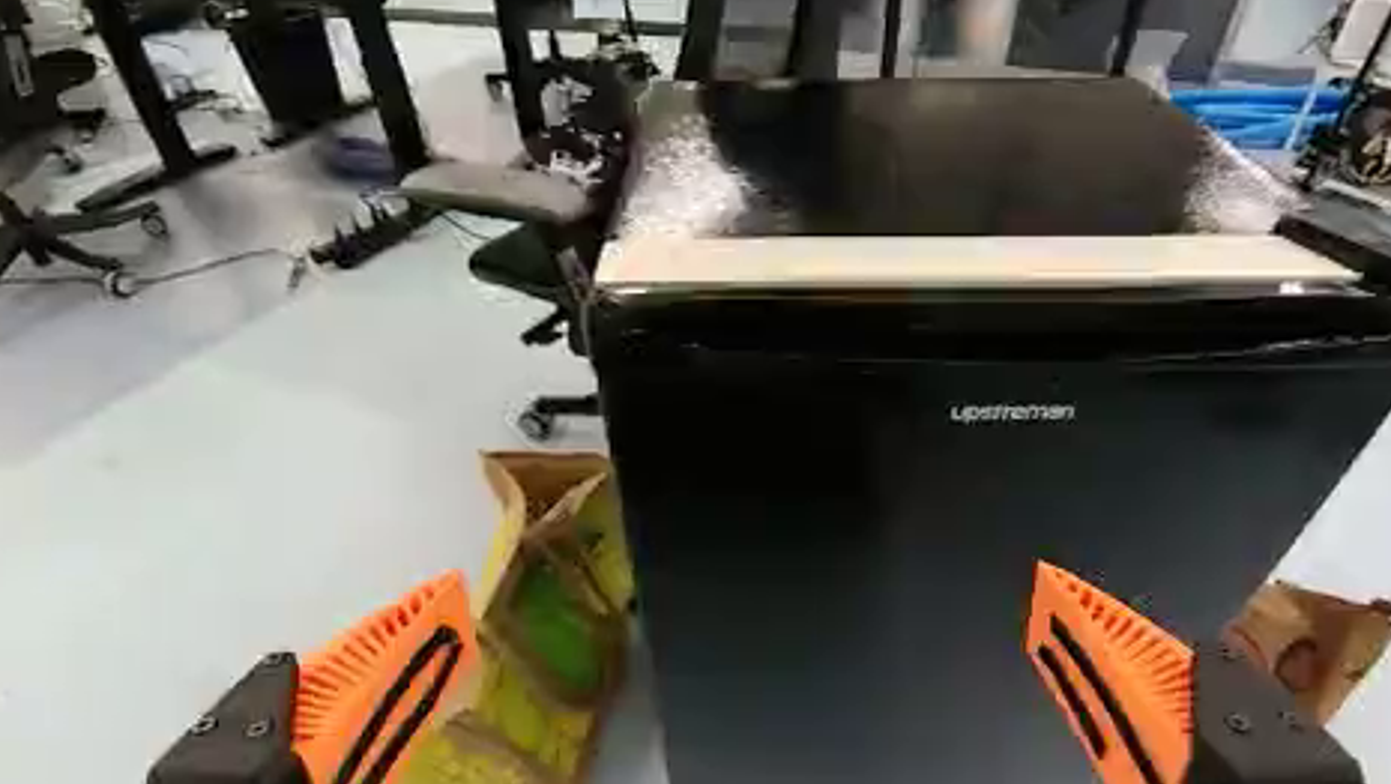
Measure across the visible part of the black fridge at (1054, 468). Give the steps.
Actual size: about 44.5 cm
Opposite edges: (620, 479), (1350, 462)
Size in the image = sqrt((1350 - 620)^2 + (479 - 462)^2) = 730 px
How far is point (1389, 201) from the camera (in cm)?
225.3
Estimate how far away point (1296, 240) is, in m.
0.419
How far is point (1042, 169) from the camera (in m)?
0.501
